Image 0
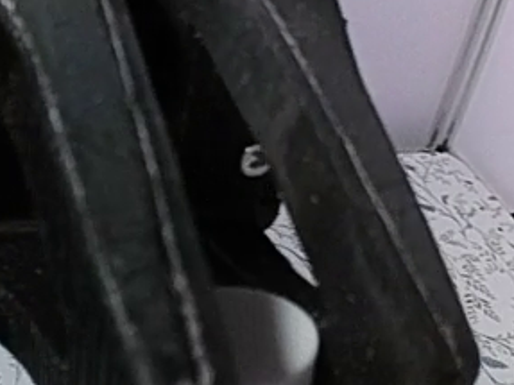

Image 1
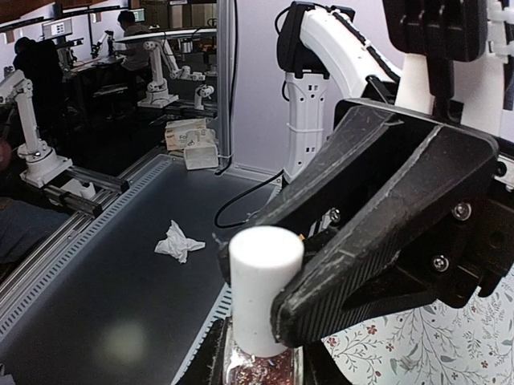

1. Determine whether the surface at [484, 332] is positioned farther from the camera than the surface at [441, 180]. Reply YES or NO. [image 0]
NO
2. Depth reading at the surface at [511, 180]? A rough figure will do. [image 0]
33 inches
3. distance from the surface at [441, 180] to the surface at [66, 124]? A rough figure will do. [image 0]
33 inches
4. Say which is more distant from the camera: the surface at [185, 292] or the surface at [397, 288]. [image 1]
the surface at [185, 292]
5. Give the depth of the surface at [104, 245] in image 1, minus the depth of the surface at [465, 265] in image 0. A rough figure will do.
-6 inches
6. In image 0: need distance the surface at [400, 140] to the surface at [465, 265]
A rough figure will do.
12 inches
